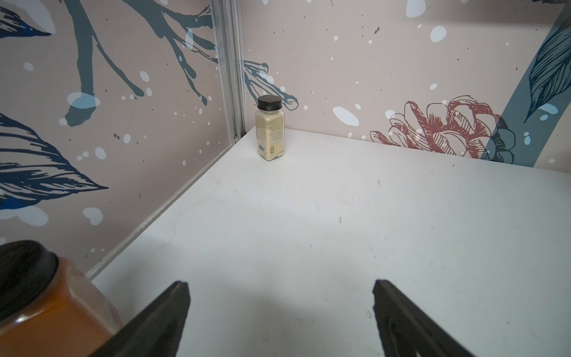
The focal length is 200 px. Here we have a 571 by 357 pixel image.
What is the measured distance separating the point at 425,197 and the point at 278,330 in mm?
282

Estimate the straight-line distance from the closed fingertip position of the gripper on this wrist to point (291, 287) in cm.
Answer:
12.2

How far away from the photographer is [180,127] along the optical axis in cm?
37.3

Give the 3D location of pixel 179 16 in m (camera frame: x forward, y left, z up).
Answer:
(0.330, 0.170, 0.245)

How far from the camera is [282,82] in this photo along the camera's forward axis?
464 millimetres

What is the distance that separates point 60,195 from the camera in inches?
8.93

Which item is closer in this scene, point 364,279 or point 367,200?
point 364,279

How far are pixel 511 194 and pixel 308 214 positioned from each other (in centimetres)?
33.7

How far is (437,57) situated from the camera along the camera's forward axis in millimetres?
364

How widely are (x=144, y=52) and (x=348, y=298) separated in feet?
1.295

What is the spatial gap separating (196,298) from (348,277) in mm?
155

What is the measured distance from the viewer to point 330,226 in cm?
26.5

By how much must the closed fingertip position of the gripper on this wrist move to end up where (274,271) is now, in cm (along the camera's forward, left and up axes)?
(12.1, 0.8, -4.7)

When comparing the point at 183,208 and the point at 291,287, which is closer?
the point at 291,287

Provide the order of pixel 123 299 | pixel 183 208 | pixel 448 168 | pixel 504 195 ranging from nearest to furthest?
pixel 123 299, pixel 183 208, pixel 504 195, pixel 448 168

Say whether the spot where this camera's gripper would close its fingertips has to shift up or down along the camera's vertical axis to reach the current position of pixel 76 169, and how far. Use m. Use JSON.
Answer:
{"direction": "up", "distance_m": 0.057}

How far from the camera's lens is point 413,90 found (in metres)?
0.398

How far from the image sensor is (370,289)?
0.663 ft

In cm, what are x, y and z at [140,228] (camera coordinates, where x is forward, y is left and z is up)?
(32.6, 23.3, -8.1)

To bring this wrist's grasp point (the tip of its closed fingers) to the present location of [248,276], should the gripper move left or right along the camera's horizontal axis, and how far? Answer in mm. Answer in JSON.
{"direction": "left", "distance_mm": 37}

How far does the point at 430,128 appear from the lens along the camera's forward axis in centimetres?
41.9

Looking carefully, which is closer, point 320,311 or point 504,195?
point 320,311

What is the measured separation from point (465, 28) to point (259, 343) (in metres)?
0.516

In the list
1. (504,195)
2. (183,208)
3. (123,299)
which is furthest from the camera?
(504,195)

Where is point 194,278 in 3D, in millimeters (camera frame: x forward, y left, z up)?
(209, 93, -102)

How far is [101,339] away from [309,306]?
16.2 centimetres

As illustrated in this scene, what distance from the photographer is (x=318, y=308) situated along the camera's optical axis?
0.188 meters
